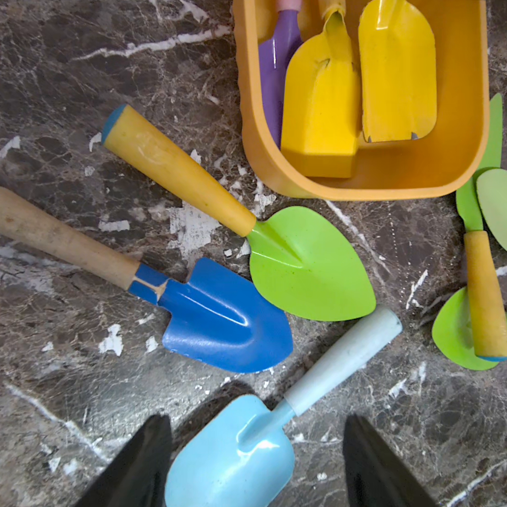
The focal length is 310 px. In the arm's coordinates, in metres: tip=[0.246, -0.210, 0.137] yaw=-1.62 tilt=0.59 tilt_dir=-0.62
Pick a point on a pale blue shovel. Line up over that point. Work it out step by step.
Pale blue shovel: pixel (237, 459)
Where the gripper would land: (198, 341)
Offset right in the picture ≈ 0.028 m
Offset up in the picture ≈ -0.083 m
Picture right, in the arm's axes = (cos(yaw), sin(yaw)) = (cos(-1.62), sin(-1.62)) = (-0.049, -0.999)
Picture up, in the arm's axes = (-sin(yaw), cos(yaw)) = (0.999, -0.049)
Move = offset right · picture right + offset up · picture up = 0.028 · (-0.049, -0.999) + (-0.083) · (0.999, -0.049) = (-0.084, -0.024) m
Target = tip + move = (0.246, -0.210) + (-0.084, -0.024) = (0.162, -0.234) m
Length of the move = √((-0.084)² + (-0.024)²) = 0.087 m
Lined up before the move (within 0.02 m)? 0.087 ≥ 0.02, so no
